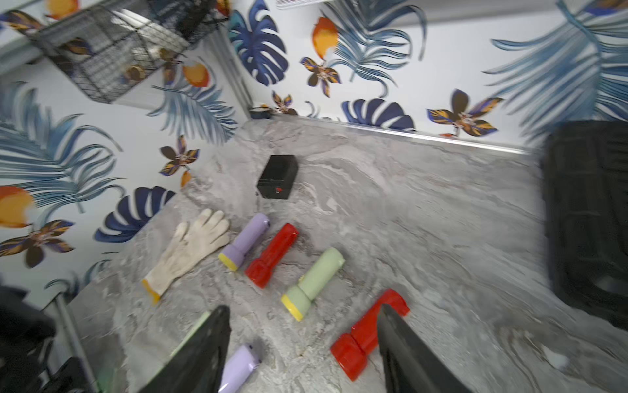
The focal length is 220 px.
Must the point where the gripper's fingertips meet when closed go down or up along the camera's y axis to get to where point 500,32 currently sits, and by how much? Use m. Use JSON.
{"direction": "up", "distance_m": 0.294}

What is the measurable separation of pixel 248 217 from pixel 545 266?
20.67 inches

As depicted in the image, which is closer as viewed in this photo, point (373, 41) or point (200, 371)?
point (200, 371)

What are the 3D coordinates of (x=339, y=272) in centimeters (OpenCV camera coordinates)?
(6.2, 13.1, 39.0)

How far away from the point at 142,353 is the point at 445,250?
563mm

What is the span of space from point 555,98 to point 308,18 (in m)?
0.50

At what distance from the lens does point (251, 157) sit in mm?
670

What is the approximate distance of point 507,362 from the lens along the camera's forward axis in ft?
0.88

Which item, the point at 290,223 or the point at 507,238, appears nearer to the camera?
the point at 507,238

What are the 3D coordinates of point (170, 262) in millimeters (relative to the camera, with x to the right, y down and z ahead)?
(-303, 148, 500)

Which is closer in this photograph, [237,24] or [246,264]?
[246,264]

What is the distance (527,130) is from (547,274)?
274 millimetres

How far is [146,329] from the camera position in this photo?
42.9 cm

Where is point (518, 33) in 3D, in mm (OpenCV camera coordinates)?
(341, -236, 349)

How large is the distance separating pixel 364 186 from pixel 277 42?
0.45m

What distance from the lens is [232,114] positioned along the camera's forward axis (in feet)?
2.70

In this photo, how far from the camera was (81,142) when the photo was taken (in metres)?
0.53

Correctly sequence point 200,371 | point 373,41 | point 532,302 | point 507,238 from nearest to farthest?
point 200,371 → point 532,302 → point 507,238 → point 373,41

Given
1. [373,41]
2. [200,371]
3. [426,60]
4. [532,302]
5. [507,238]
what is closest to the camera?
[200,371]

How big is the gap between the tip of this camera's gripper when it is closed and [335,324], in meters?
0.29

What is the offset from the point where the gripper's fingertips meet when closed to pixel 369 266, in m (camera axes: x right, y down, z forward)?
(0.113, 0.069, 0.287)

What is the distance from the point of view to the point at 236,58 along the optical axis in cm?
74.1

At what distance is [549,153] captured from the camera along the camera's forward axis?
1.171 ft

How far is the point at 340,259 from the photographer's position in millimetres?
373

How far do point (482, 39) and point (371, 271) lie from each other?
0.42 meters

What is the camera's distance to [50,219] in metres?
0.52

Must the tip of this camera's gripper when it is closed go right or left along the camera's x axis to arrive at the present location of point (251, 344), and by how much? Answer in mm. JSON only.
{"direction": "left", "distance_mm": 87}
